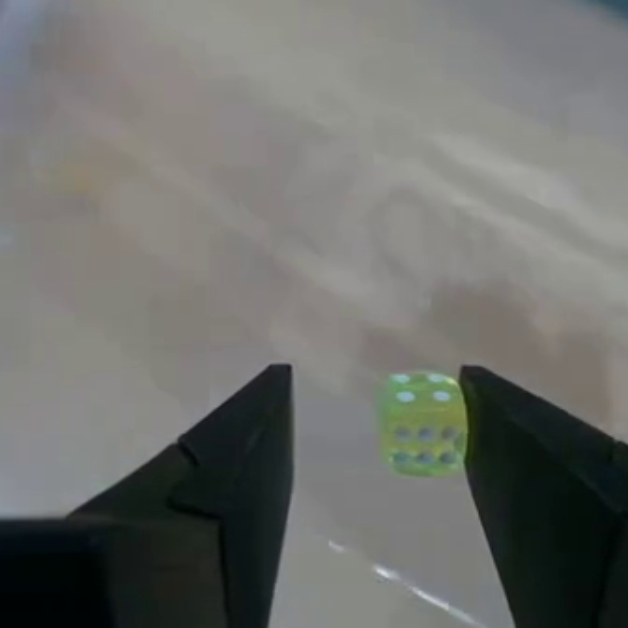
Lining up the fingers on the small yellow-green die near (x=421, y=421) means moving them 0.7 cm right and 0.4 cm down.
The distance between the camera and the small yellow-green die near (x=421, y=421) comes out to 10.8 cm.
